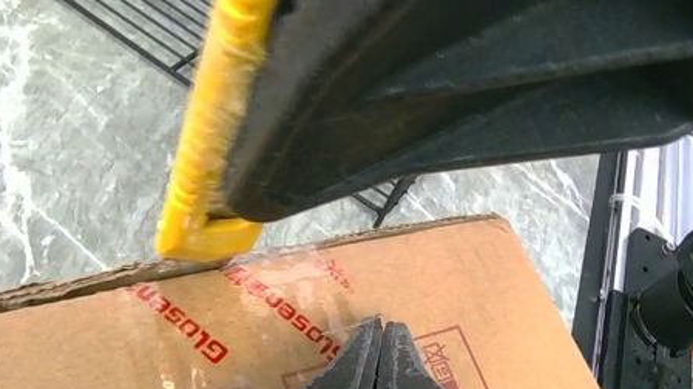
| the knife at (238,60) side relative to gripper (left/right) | Left |
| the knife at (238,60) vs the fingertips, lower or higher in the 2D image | Higher |
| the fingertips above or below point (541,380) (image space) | Above |
